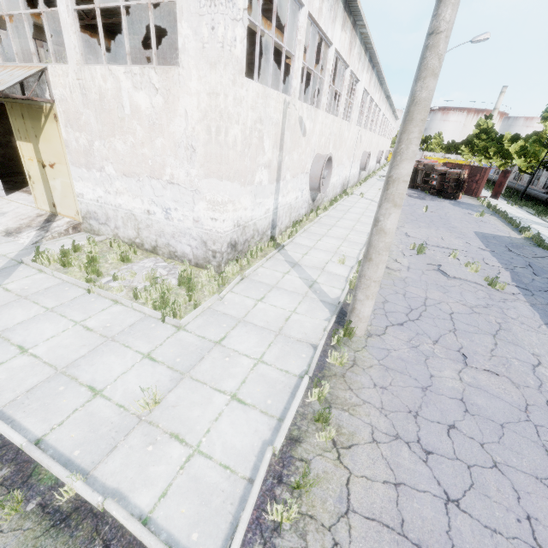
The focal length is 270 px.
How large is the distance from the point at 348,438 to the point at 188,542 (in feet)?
8.19

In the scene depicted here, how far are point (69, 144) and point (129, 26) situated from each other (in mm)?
17038

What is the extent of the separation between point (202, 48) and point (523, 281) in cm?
1331

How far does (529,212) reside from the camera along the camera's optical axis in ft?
80.4

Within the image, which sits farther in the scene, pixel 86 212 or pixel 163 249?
pixel 86 212

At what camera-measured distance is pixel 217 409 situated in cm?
455

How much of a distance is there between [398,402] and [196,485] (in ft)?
11.9

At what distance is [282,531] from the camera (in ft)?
10.6

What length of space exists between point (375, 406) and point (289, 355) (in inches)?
73.0

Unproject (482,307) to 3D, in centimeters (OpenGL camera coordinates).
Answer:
(644, -104, -846)

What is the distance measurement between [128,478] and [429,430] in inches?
181

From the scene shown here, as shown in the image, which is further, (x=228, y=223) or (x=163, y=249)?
(x=163, y=249)

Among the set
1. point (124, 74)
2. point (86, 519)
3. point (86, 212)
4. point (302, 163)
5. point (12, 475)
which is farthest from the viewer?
point (302, 163)

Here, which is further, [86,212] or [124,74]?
[86,212]

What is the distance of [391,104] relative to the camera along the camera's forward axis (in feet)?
137

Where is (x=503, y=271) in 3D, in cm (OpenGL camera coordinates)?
(930, 9, -1109)

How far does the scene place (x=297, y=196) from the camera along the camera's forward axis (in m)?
13.5

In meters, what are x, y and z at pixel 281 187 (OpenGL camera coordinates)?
(0.30, 3.58, -11.28)

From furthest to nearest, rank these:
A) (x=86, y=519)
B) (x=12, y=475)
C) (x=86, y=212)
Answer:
(x=86, y=212) > (x=12, y=475) > (x=86, y=519)

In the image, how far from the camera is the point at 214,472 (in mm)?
3725

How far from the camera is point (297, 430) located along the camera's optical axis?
4.37 m

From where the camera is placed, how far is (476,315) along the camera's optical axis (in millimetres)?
8016

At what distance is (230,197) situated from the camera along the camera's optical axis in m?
8.02
